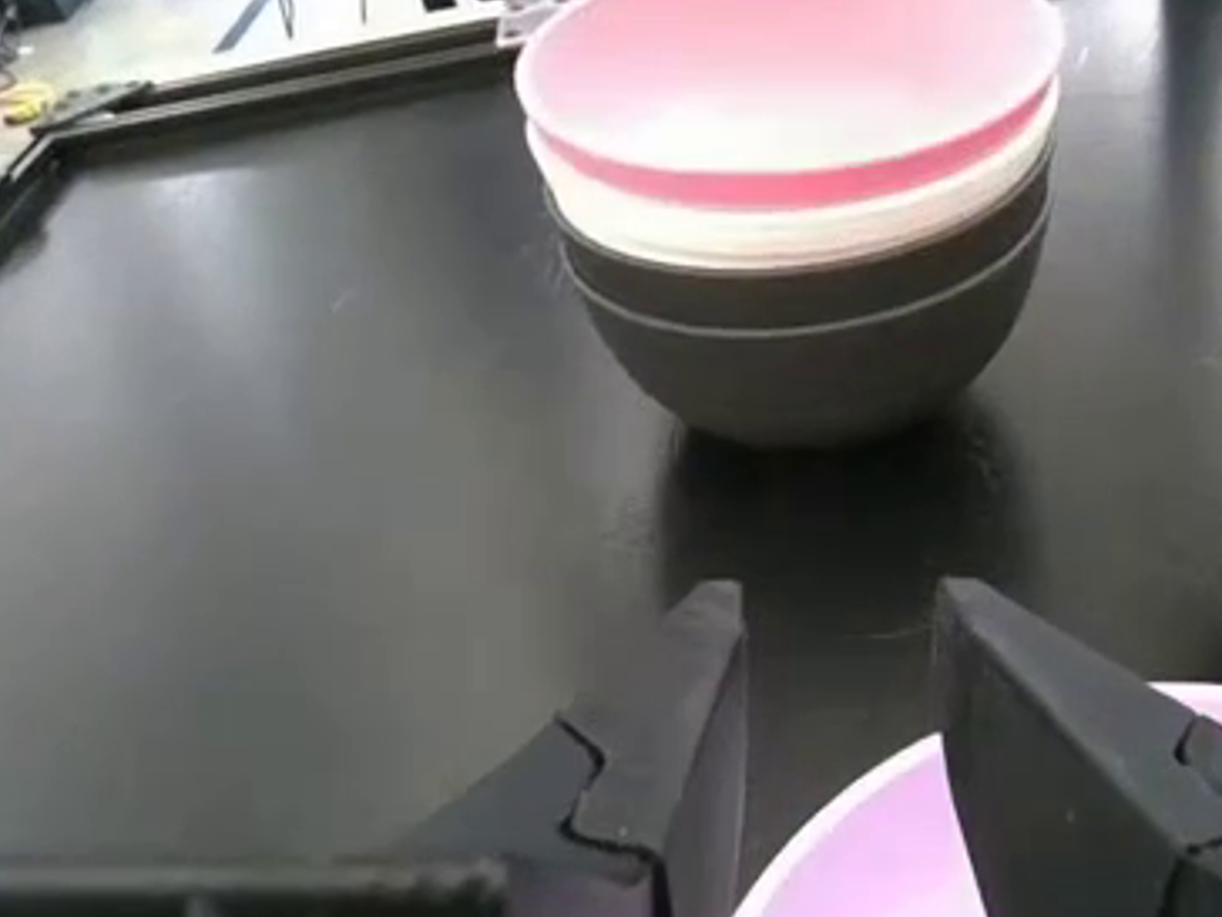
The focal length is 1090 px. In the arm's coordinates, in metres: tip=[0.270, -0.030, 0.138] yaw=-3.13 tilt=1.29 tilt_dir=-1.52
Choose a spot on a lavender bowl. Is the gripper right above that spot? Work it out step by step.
Lavender bowl: pixel (871, 915)
Where the gripper would land: below the image
Offset right in the image ~ -0.002 m
Offset up in the image ~ 0.024 m
Image right, in the arm's axes = (cos(yaw), sin(yaw)) = (cos(-3.13), sin(-3.13)) = (-1.000, -0.012)
Image up, in the arm's axes = (-sin(yaw), cos(yaw)) = (0.012, -1.000)
Move = offset right * image right + offset up * image up = -0.002 * (-1.000, -0.012) + 0.024 * (0.012, -1.000) = (0.002, -0.024) m
Target = tip + move = (0.270, -0.030) + (0.002, -0.024) = (0.272, -0.054) m
Length of the move = sqrt(0.002**2 + (-0.024)**2) = 0.024 m
Lined up (within 0.02 m)? 0.024 >= 0.02, so no
